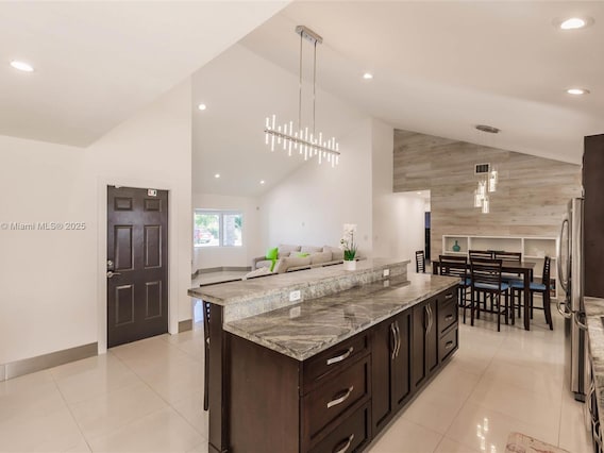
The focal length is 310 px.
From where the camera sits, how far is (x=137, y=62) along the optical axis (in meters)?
1.62

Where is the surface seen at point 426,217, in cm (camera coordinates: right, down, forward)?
(475, -34, 1222)

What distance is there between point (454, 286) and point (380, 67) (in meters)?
2.53

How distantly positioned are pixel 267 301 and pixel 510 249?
6.81m

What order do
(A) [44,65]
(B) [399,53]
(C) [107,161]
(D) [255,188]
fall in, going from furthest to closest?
(D) [255,188] → (C) [107,161] → (B) [399,53] → (A) [44,65]

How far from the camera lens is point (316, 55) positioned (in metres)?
4.09

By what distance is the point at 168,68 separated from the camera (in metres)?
1.72

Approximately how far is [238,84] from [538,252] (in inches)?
267

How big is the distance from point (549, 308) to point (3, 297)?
6643 millimetres

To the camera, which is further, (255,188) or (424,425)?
(255,188)

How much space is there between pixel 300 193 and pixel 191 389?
673cm

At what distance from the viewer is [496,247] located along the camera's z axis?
7.19 meters

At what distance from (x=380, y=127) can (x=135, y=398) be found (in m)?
7.29

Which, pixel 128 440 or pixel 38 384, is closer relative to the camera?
pixel 128 440

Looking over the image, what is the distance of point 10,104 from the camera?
7.09ft

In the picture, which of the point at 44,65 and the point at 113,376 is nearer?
the point at 44,65

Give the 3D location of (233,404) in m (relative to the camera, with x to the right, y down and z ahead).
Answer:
(-0.41, 1.06, 1.85)

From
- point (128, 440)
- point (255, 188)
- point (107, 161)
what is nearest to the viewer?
point (128, 440)

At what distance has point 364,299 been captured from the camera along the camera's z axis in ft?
8.26

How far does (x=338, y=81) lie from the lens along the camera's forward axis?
5.01 metres

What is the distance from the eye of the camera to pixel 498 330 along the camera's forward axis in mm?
4469

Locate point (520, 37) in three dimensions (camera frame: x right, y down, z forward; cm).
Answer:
(136, -118, 202)

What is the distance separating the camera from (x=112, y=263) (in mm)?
3746
